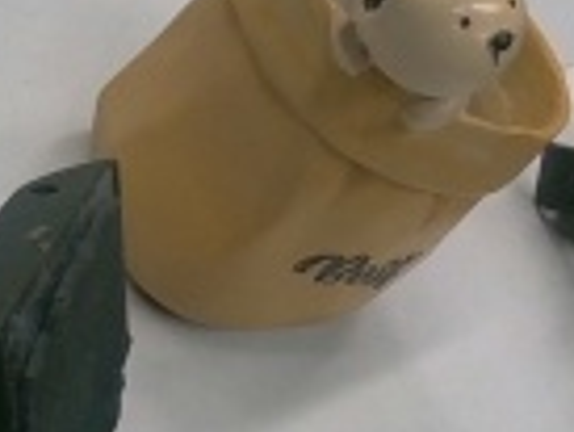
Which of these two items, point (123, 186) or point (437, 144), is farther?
point (123, 186)

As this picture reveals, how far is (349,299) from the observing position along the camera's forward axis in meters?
0.205

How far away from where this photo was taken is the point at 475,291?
10.96 inches

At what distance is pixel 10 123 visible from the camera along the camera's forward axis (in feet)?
0.688

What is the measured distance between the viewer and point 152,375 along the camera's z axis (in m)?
0.191

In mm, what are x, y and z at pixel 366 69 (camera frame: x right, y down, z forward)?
(14, -25, 156)

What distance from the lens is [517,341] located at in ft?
0.906

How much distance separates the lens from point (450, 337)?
258 mm

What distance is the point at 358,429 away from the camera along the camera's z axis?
216mm

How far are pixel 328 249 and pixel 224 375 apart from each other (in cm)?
4.0

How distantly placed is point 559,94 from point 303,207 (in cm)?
6.7

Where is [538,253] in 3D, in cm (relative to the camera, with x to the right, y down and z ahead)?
(8.7, 1.3, 31.5)

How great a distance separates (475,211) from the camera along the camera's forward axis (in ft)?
1.009

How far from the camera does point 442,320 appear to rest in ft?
0.852

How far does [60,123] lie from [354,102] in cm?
8.8

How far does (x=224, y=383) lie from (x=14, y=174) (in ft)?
0.215

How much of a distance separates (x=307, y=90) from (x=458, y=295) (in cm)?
12.8

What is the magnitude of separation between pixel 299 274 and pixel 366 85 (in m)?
0.047

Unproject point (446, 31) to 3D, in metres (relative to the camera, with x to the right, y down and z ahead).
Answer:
(0.025, -0.029, 0.141)
